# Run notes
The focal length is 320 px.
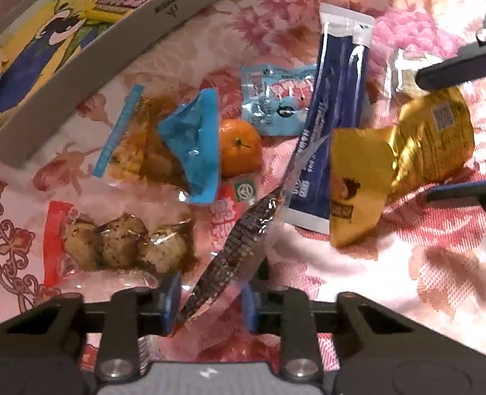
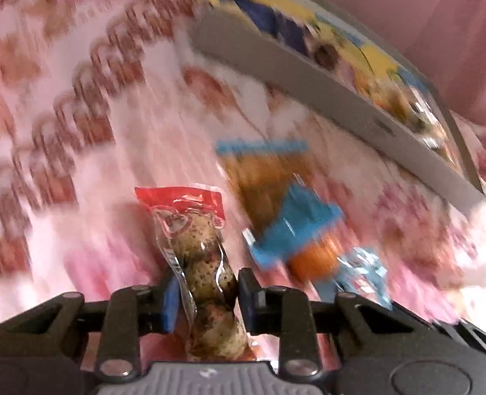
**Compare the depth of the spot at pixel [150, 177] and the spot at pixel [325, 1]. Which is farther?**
spot at pixel [325, 1]

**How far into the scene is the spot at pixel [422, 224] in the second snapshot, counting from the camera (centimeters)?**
27.9

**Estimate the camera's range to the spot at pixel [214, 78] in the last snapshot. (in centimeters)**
22.5

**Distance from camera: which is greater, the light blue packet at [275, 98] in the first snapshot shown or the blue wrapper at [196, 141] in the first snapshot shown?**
light blue packet

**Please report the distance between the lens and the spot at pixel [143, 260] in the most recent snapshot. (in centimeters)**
15.1

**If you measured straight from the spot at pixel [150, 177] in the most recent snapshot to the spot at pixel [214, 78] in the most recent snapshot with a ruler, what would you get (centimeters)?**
9.6

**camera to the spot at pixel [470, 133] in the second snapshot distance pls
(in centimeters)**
43.4

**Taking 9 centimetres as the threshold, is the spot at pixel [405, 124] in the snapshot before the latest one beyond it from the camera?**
Yes.

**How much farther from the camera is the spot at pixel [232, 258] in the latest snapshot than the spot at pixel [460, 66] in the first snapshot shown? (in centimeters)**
5.9

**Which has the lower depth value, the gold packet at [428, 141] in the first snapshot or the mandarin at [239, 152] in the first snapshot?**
gold packet

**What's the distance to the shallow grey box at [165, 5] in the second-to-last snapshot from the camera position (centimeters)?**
18.6

